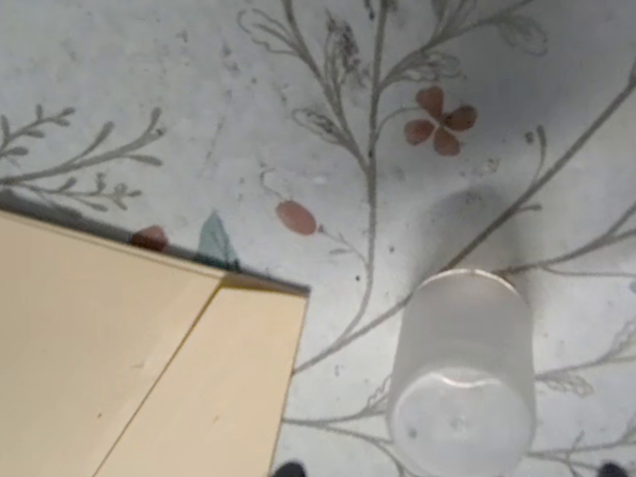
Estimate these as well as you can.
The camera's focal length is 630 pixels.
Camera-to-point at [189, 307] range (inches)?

5.5

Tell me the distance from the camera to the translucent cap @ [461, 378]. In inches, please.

4.0

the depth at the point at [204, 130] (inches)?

4.8

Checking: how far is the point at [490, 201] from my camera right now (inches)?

4.4

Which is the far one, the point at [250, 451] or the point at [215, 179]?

point at [250, 451]

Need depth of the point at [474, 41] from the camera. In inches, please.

3.9

